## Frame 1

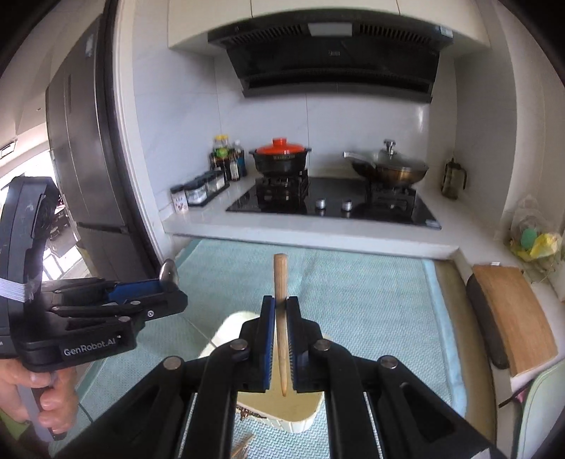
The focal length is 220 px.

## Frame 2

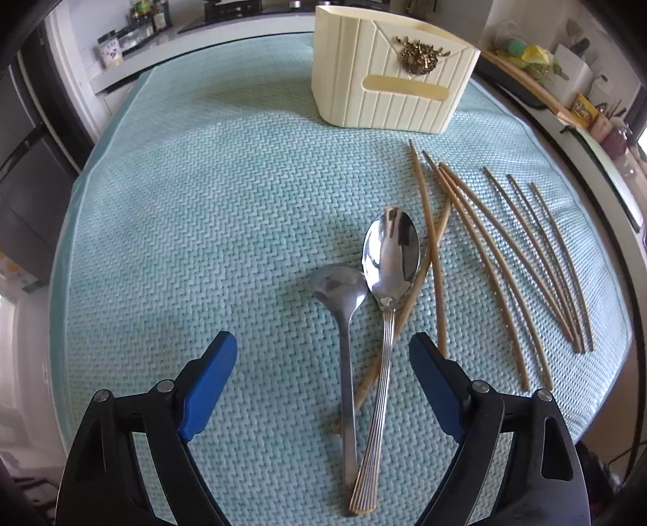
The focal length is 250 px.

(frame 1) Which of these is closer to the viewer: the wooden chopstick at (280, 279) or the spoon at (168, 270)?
the wooden chopstick

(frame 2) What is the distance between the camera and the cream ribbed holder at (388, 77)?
~17.8 cm

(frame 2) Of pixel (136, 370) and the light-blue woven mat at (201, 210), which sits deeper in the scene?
the light-blue woven mat at (201, 210)

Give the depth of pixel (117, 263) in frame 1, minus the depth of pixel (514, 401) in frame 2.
92.1 cm

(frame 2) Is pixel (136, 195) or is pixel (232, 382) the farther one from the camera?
pixel (136, 195)

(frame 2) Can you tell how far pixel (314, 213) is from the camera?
~18.7 cm

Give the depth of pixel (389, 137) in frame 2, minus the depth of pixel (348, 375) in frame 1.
17.2 cm

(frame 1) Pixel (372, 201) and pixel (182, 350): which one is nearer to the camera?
pixel (182, 350)

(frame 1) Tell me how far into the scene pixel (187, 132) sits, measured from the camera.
~80.9 cm

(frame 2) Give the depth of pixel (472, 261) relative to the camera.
~17.6 cm

